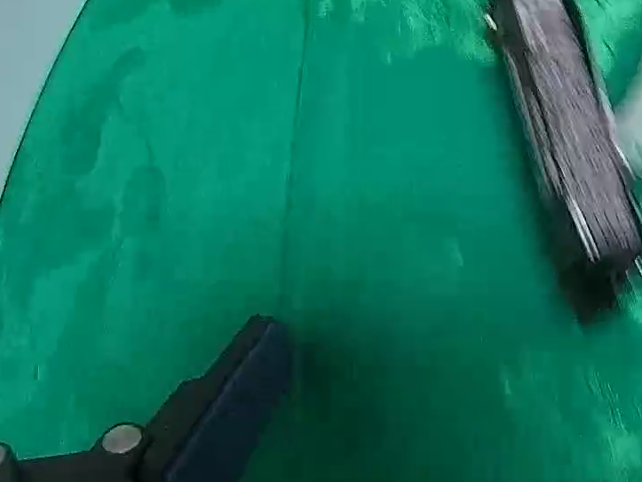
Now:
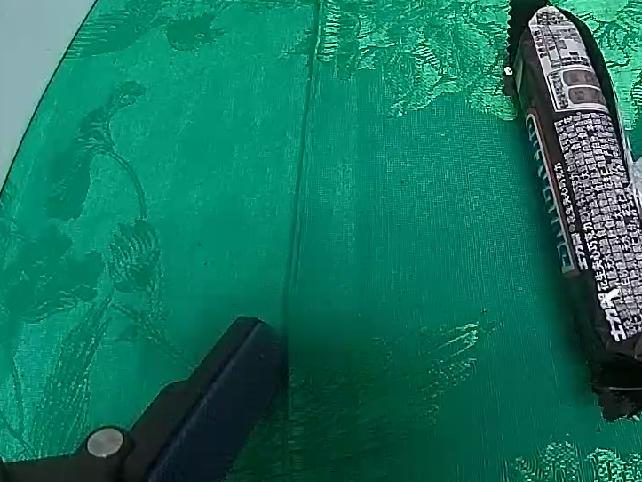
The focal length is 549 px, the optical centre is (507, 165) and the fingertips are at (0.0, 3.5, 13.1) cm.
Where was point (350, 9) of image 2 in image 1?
out of view
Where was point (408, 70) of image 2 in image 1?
[397, 23]
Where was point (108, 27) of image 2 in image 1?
[113, 0]
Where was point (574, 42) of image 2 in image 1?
out of view
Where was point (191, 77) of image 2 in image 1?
[194, 40]
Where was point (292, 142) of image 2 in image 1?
[290, 92]
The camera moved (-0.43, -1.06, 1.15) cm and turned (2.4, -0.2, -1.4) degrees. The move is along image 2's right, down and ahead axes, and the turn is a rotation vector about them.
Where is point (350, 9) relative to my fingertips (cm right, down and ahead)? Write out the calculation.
In image 1: out of view, so can't triangulate
Depth by eye ≈ 17.9 cm
Right of the camera ≈ -5.4 cm
Down from the camera ≈ -5.4 cm
Offset = (right, down, depth) - fingertips = (-5.4, -5.4, 17.9) - (0.0, 3.5, 13.1) = (-5.4, -8.9, 4.8) cm
Is that point where the fingertips would close? no
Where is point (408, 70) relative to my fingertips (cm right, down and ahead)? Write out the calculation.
In image 1: (397, 23)
Lens distortion: too large to triangulate
Depth by eye ≈ 16.1 cm
Right of the camera = (x - centre x) · depth / focal length = (408 - 507) · 16.1 / 549 = -2.9 cm
Down from the camera = (y - centre y) · depth / focal length = (70 - 165) · 16.1 / 549 = -2.8 cm
Offset = (right, down, depth) - fingertips = (-2.9, -2.8, 16.1) - (0.0, 3.5, 13.1) = (-2.9, -6.3, 3.0) cm
Is that point where the fingertips would close? no
